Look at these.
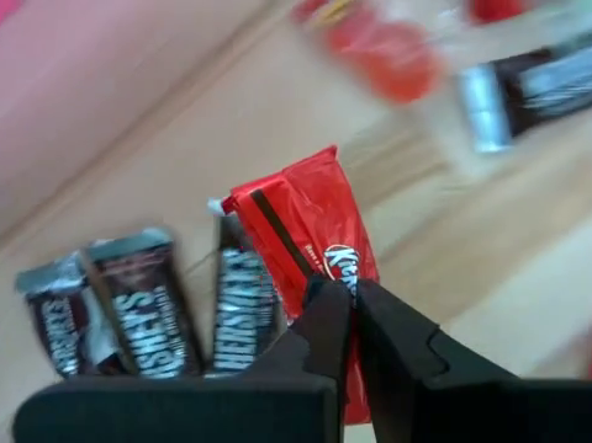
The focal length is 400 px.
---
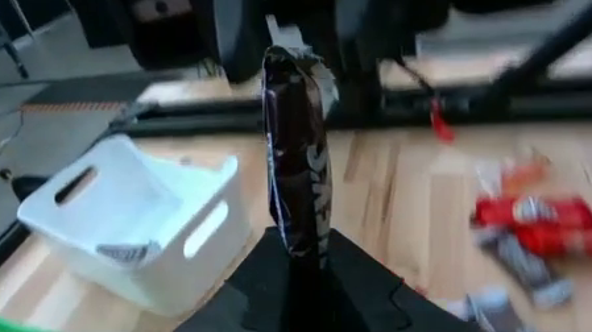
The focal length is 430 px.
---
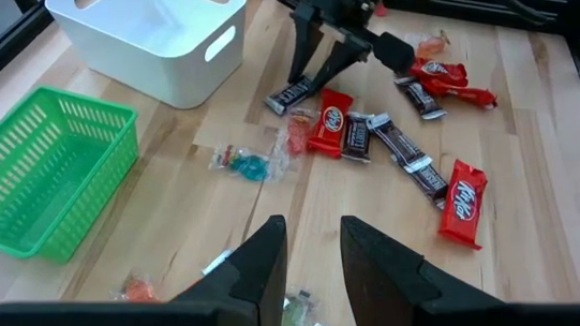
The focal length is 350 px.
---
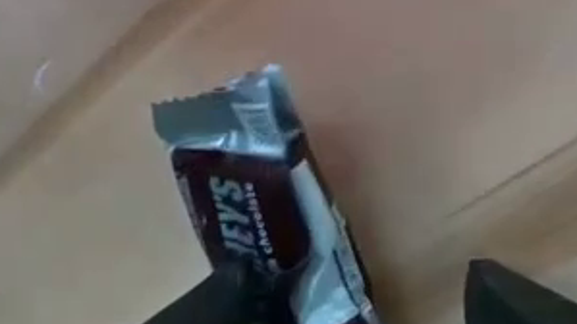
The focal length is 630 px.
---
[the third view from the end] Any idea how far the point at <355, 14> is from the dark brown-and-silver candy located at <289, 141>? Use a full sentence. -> Measured in 3D, the distance from the point at <355, 14> to the dark brown-and-silver candy located at <289, 141> is 0.052 m.
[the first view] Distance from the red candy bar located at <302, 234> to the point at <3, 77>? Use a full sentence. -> The red candy bar located at <302, 234> lies at a distance from the point at <3, 77> of about 0.127 m.
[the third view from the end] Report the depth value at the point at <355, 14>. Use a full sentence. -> Looking through the camera, the point at <355, 14> is about 0.115 m away.
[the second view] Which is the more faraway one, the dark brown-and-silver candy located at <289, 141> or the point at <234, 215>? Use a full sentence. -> In terms of distance to the camera, between the dark brown-and-silver candy located at <289, 141> and the point at <234, 215> the larger belongs to the point at <234, 215>.
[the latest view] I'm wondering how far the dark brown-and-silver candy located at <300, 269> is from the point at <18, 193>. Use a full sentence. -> A straight line from the point at <18, 193> to the dark brown-and-silver candy located at <300, 269> would be 0.062 m long.
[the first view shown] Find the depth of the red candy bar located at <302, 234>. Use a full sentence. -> From the lens, the red candy bar located at <302, 234> is about 0.109 m away.
